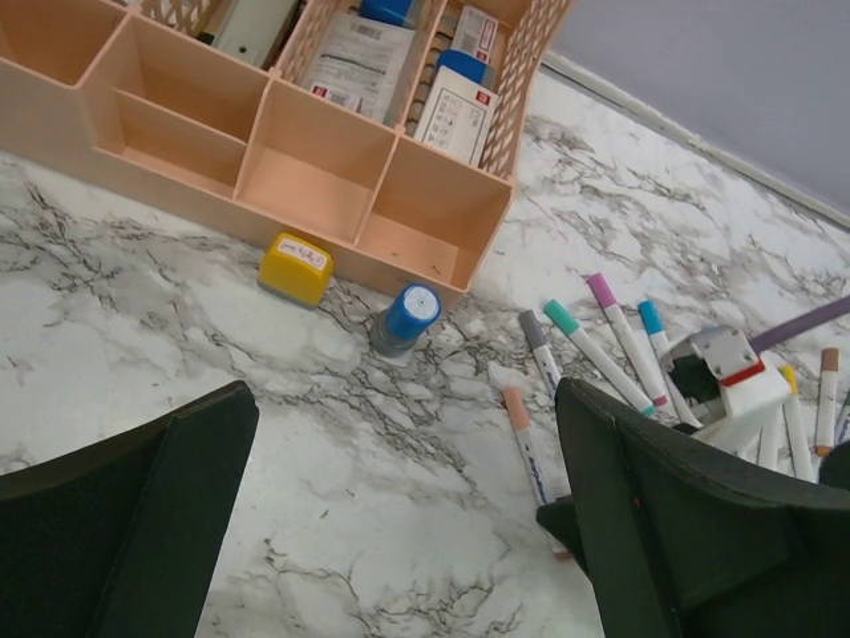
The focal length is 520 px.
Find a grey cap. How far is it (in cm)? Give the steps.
Pixel: (529, 324)
Edge pixels: (524, 311), (539, 346)
Size in the image = sqrt((539 - 524)^2 + (346 - 311)^2) = 38 px
True size: about 2.9 cm
Distance = focal length * true size / size in the image = 520 * 2.9 / 38 = 39.7 cm
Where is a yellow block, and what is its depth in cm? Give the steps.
Pixel: (296, 269)
Edge pixels: (265, 255), (328, 284)
Size in the image = sqrt((328 - 265)^2 + (284 - 255)^2) = 69 px
True size: about 4.1 cm
Distance = focal length * true size / size in the image = 520 * 4.1 / 69 = 30.9 cm
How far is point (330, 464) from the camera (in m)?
0.33
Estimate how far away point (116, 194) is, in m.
0.34
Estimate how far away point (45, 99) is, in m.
0.28
